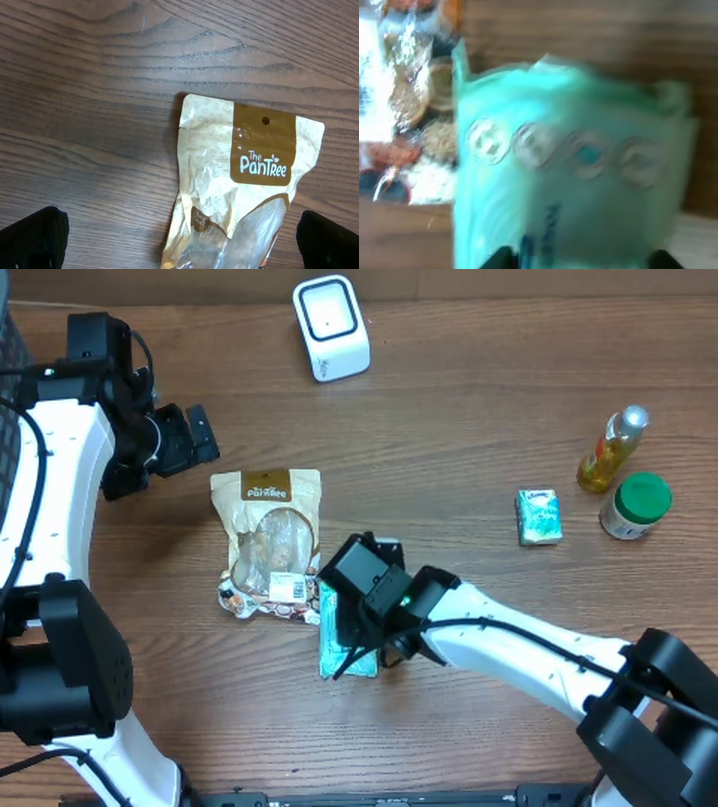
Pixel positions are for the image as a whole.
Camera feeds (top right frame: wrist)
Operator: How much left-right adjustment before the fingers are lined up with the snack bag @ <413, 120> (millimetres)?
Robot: left 61
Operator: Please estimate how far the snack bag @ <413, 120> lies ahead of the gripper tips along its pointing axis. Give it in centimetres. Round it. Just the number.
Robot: 4
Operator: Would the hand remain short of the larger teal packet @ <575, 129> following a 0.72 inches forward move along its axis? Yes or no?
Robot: no
